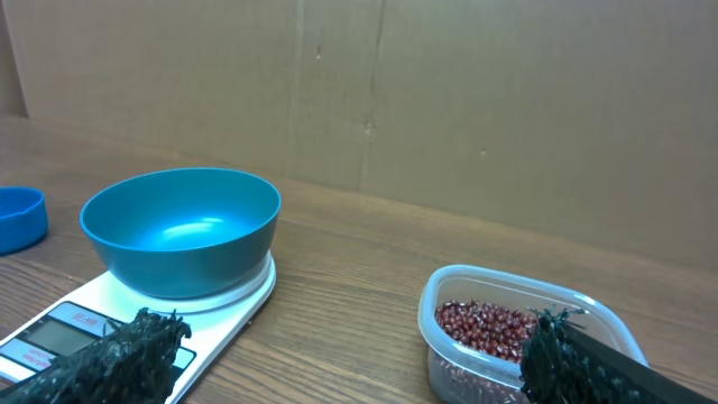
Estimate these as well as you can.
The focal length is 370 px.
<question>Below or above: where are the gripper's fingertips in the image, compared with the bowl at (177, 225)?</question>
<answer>below</answer>
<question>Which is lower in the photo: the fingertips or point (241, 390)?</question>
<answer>point (241, 390)</answer>
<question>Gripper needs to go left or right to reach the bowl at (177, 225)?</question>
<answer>left</answer>
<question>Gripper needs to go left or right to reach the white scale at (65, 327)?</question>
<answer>left</answer>
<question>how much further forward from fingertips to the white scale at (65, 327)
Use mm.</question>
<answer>150 mm</answer>
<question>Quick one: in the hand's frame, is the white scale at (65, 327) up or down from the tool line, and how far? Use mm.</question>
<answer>144 mm down</answer>
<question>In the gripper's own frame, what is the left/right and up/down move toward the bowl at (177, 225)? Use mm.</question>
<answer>195 mm left and 117 mm down</answer>
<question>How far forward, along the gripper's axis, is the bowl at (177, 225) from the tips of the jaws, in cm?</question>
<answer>27 cm</answer>
